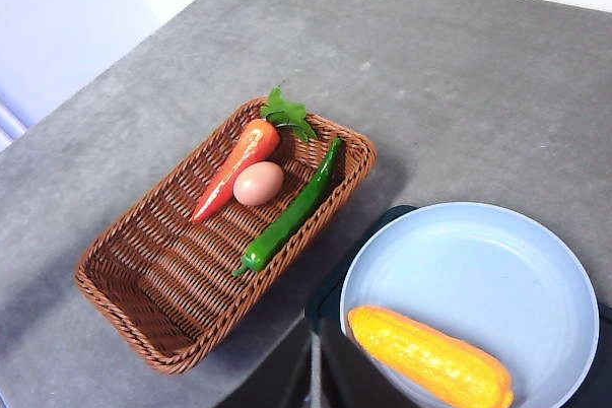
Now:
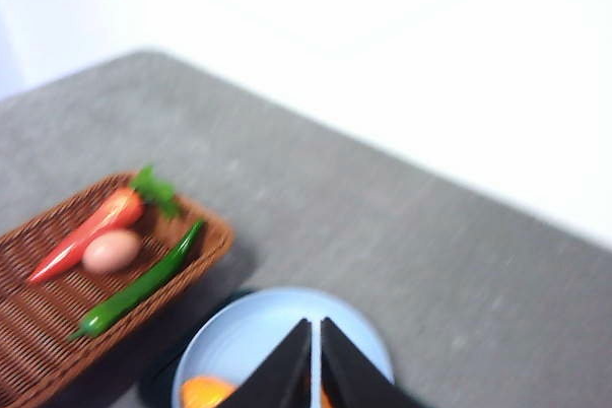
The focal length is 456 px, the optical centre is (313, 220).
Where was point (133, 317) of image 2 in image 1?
[288, 249]
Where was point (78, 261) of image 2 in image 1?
[231, 196]
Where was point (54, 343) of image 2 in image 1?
[224, 277]
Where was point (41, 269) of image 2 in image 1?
[200, 208]
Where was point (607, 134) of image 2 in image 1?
out of view
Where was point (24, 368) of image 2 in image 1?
[204, 303]
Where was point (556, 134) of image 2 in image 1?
out of view
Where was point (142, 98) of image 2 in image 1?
[261, 11]
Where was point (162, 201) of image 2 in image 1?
[296, 122]
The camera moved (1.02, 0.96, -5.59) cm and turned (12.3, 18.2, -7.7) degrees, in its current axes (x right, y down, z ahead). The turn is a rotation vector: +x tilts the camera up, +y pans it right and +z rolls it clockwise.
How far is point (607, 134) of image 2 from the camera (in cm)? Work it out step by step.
In image 1: out of view, so can't triangulate
Depth ≈ 56.0 cm
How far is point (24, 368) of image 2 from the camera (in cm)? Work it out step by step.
In image 1: (204, 303)
Lens distortion: small
Corrected for the turn = (204, 303) rotated by (-12.3, -18.2, 7.7) degrees = (-4, 402)
Parallax in y = 402 − 368 = 34 px
Pixels from centre = 402 − 220 = 182 px
Depth = (focal length × move down − pixels from centre × move ahead) ÷ parallax = (456 × 0.96 − 182 × (-5.59)) ÷ 34 = (437.76 − (-1017.38)) ÷ 34 = 1455.14 ÷ 34 = 42.8 cm
